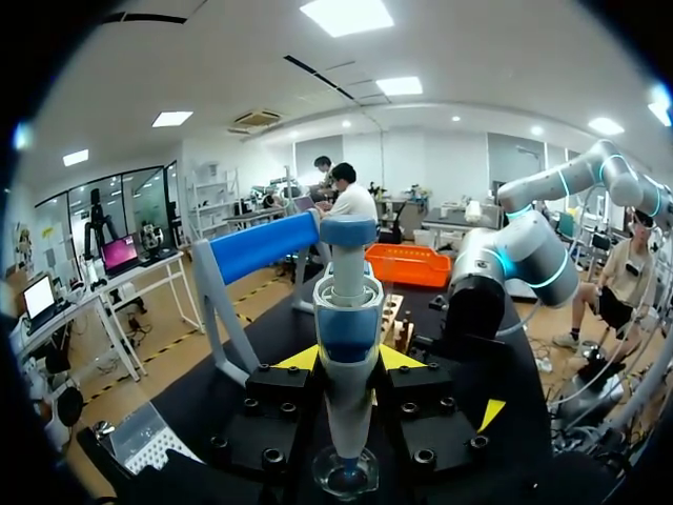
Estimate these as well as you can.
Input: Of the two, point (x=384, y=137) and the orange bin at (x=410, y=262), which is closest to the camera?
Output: The orange bin at (x=410, y=262).
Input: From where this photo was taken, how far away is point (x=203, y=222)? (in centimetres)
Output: 386.4cm.
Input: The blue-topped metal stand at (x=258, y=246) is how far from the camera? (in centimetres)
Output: 34.3cm.
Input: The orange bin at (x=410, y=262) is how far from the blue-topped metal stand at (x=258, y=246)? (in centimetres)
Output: 48.9cm.
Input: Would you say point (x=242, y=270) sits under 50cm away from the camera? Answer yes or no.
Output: Yes.
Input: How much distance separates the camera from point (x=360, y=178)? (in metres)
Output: 5.471m.
